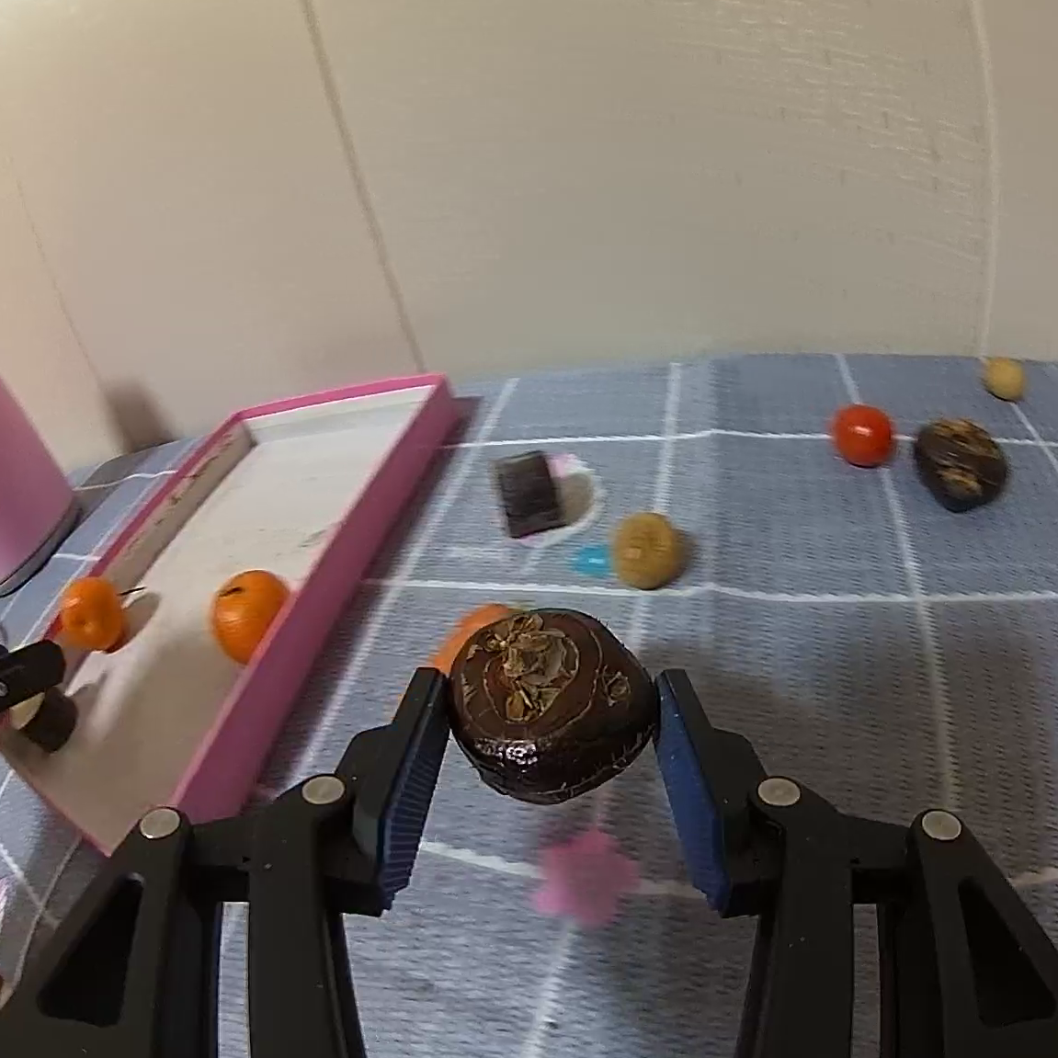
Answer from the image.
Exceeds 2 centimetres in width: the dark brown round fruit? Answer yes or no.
Yes.
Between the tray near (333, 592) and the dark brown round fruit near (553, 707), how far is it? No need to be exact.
15 centimetres.
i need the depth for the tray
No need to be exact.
22 centimetres.
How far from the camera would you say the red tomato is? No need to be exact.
22 centimetres.
